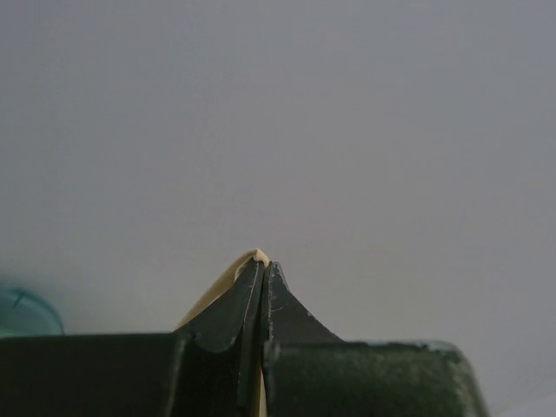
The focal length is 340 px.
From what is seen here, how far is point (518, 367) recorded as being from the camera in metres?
0.660

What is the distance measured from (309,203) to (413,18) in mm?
195

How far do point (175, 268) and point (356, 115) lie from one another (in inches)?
11.29

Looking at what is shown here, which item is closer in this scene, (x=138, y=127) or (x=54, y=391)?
(x=54, y=391)

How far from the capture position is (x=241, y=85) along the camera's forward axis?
293 mm

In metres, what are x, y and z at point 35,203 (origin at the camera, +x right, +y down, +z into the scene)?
(-0.266, -0.008, 0.358)

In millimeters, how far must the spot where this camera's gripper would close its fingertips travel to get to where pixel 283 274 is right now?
305

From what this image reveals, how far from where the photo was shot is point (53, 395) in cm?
3.0

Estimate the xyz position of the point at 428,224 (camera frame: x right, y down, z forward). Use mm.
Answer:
(175, 16, 407)

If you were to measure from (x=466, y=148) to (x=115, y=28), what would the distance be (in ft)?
1.130

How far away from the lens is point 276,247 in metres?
0.409

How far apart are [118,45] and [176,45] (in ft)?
0.150

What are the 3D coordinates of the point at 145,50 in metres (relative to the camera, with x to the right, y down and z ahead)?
(-0.111, -0.130, 0.271)

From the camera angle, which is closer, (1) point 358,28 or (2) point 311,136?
(1) point 358,28

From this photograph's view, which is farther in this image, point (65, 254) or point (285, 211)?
point (65, 254)

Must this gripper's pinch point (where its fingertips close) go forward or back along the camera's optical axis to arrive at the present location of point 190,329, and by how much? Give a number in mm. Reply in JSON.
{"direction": "back", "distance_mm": 74}

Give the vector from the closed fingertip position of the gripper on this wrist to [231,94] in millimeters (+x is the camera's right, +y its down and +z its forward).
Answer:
(-38, -127, 148)

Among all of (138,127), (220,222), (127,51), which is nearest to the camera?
(127,51)

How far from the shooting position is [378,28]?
277 mm

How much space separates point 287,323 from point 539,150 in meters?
0.409

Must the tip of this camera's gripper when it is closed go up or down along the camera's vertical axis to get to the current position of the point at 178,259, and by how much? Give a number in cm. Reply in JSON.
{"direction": "down", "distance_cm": 3.5}

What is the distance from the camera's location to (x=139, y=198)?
356 mm

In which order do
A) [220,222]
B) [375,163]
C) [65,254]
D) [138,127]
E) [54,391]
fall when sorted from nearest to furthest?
[54,391]
[138,127]
[375,163]
[220,222]
[65,254]

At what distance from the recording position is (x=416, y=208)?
392 mm

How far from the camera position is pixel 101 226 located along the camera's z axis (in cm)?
38.1

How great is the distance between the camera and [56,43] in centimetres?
26.1

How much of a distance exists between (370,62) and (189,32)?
15.3cm
